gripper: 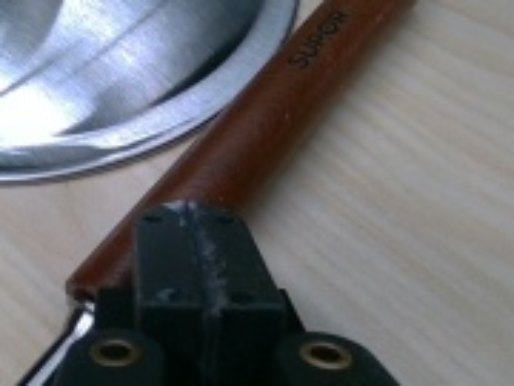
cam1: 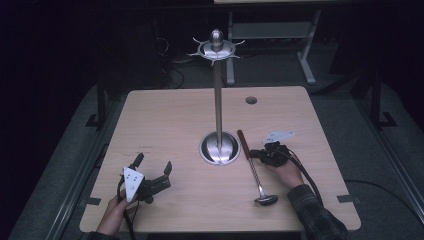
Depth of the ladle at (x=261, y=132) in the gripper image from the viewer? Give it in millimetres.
Approximately 118 millimeters.
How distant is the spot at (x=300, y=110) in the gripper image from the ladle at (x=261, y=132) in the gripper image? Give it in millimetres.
Around 24 millimeters.
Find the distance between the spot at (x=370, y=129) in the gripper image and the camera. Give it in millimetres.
About 153 millimeters from the camera.
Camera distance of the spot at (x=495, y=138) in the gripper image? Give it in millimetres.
I'd say 155 millimeters.
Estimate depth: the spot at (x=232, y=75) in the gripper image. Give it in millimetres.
157 millimeters.
